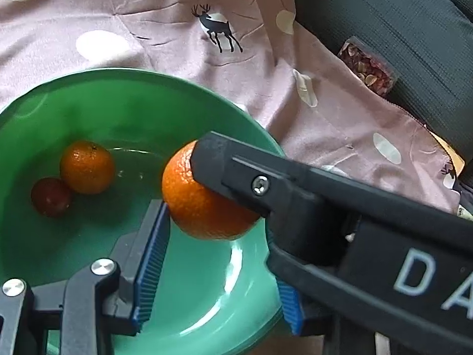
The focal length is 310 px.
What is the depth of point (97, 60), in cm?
32.3
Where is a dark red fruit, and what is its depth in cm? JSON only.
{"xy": [51, 196], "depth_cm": 18.6}
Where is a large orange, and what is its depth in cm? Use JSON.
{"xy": [205, 214], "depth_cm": 10.7}
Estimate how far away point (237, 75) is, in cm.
43.1
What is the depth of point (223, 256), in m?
0.217
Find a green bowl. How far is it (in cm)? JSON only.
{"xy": [216, 305], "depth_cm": 18.8}
